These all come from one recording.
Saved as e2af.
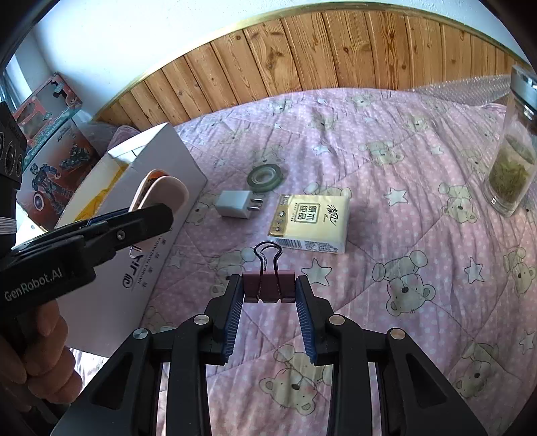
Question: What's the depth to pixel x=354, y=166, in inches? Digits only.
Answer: 9.7

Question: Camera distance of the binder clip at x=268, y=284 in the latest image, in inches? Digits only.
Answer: 4.8

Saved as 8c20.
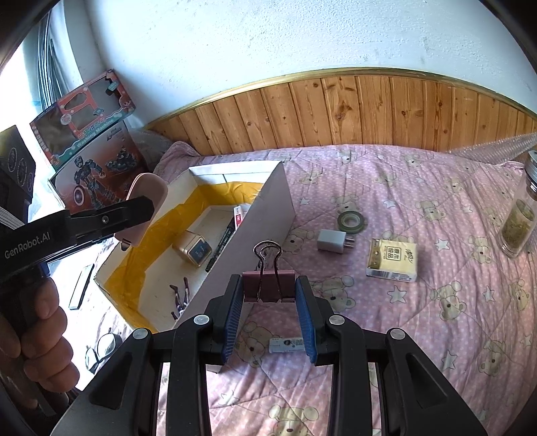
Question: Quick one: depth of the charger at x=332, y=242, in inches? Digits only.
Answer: 12.0

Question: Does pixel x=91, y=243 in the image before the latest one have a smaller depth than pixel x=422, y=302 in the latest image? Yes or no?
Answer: yes

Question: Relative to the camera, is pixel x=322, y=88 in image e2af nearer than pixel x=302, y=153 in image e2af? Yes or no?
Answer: no

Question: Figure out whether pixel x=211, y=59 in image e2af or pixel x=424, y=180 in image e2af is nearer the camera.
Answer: pixel x=424, y=180 in image e2af

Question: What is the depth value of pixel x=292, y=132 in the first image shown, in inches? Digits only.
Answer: 13.2

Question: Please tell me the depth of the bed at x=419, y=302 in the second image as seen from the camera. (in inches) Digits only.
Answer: 8.2

